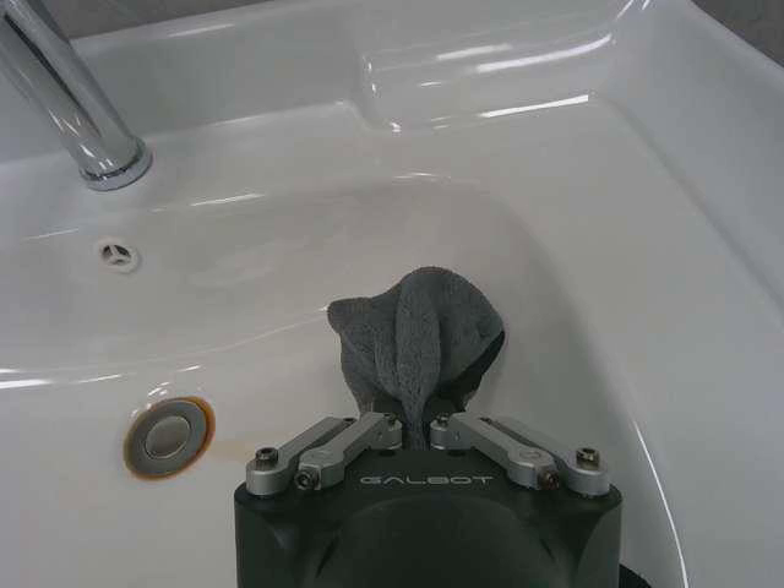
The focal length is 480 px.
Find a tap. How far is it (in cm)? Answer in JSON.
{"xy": [39, 60], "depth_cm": 27.5}
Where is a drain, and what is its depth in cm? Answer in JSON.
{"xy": [118, 256], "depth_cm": 33.4}
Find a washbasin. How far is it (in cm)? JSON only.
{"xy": [543, 150], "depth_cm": 29.8}
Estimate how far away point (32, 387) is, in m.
0.376
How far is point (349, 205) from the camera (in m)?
0.320
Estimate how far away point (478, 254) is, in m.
0.283
